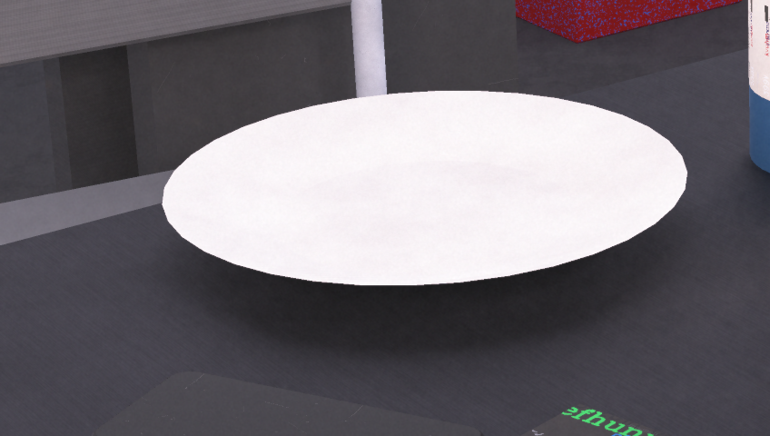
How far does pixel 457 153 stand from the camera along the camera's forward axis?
1.518 m

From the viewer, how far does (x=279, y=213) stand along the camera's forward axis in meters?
1.459

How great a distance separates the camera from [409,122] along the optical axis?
1.540 m

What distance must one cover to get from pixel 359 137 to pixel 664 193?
0.641 feet

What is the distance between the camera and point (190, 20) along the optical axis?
2534 mm

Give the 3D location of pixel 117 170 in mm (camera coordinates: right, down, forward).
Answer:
(-253, -45, 2710)

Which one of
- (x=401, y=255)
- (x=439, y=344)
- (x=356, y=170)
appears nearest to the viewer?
(x=439, y=344)

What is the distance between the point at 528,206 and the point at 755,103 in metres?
0.135

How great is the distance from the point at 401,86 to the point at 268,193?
1266mm

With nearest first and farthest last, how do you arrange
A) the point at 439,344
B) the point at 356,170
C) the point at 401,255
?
the point at 439,344, the point at 401,255, the point at 356,170

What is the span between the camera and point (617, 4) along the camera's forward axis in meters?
4.283

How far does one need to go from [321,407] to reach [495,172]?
29.1cm

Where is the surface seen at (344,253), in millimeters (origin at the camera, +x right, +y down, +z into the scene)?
(-20, 18, 1404)

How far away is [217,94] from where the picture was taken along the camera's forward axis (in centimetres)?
263.1

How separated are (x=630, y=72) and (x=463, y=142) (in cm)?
264.1

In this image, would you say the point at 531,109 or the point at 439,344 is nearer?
the point at 439,344

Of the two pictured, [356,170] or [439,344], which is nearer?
[439,344]

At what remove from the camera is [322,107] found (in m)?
1.546

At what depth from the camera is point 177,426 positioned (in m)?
1.227

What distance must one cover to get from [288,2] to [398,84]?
0.674ft

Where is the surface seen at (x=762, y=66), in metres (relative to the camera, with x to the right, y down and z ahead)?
(0.193, -0.077, 1.466)

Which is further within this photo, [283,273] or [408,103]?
[408,103]

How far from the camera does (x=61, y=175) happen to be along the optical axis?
2.708 m
